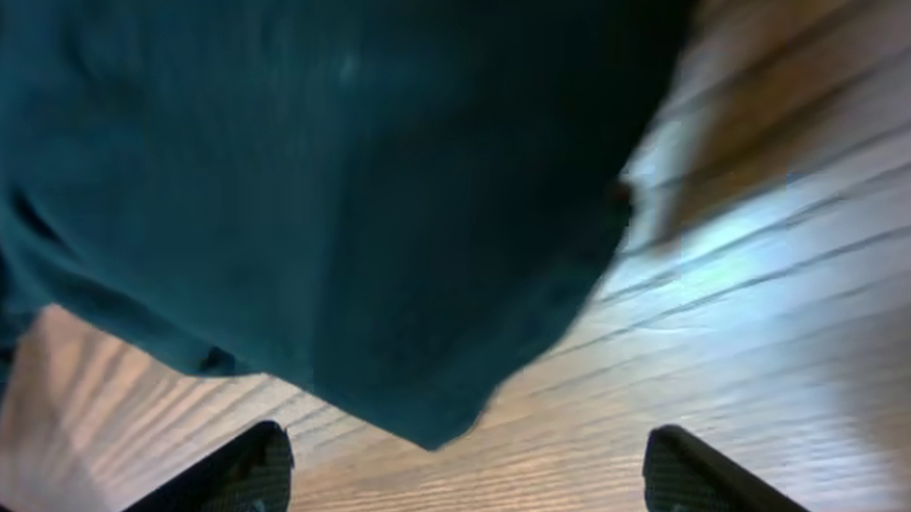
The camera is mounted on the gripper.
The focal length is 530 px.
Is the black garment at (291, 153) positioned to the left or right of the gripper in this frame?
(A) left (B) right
(A) left

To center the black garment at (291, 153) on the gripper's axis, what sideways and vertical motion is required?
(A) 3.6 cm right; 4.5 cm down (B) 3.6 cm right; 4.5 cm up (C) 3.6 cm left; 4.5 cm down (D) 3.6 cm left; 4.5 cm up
(D) 3.6 cm left; 4.5 cm up

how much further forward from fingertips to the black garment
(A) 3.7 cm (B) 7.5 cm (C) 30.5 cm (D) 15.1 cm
(A) 3.7 cm

